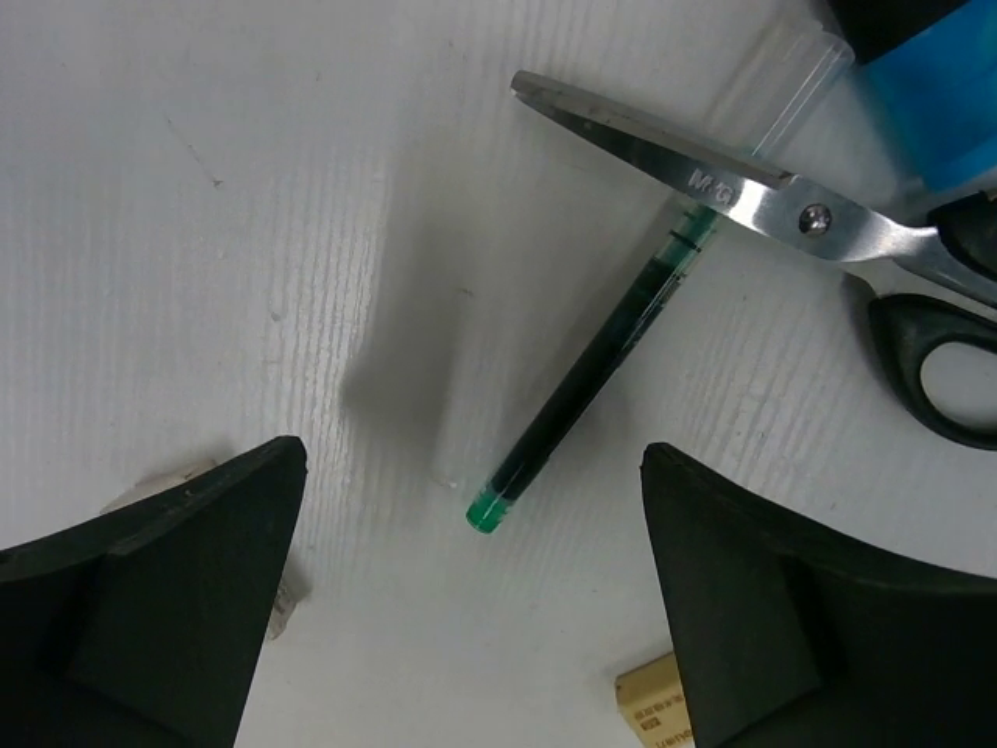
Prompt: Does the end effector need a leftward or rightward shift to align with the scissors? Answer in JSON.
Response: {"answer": "right"}

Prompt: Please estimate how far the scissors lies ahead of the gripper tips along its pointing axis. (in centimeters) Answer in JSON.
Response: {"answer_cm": 3.0}

